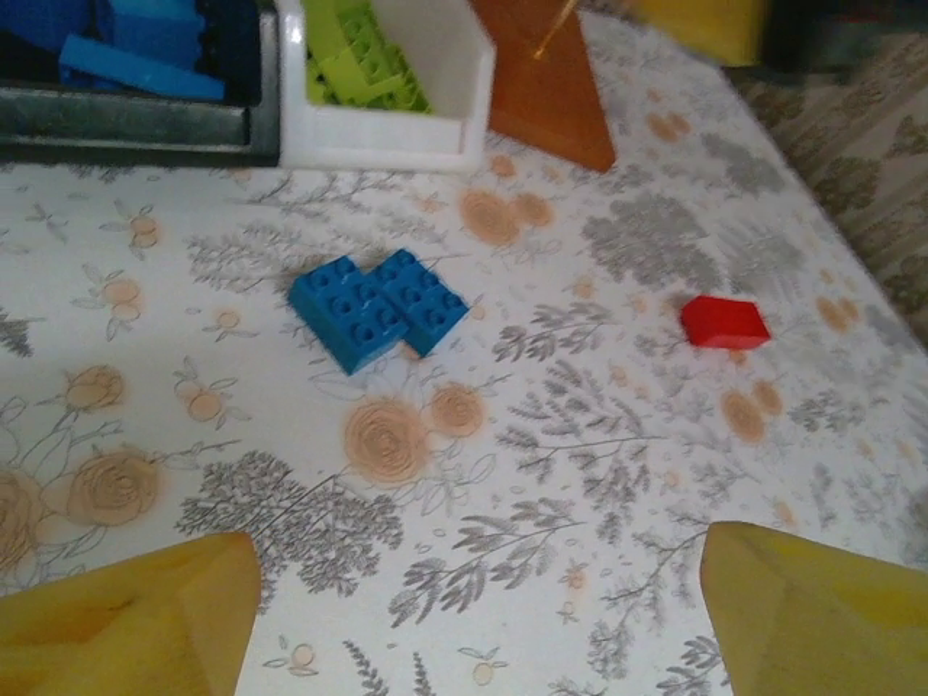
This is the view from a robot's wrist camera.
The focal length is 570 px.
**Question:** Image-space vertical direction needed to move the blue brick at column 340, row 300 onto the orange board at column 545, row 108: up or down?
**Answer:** up

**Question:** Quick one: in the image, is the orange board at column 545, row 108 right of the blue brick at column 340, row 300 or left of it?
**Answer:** right

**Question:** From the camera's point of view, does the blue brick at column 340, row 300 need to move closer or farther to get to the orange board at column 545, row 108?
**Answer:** farther

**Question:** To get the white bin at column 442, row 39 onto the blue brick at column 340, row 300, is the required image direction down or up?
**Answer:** down

